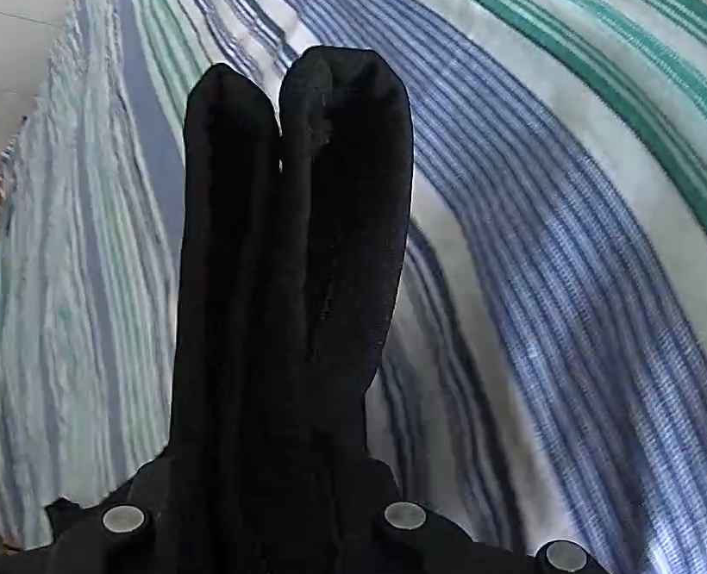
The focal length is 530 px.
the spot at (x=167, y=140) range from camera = 436 millimeters
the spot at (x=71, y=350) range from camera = 641 millimeters
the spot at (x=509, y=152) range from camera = 178 millimeters
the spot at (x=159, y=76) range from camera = 468 millimeters
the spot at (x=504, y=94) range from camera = 182 millimeters
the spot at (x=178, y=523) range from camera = 71 millimeters
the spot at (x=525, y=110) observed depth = 174 millimeters
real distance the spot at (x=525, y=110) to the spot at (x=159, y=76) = 411 millimeters
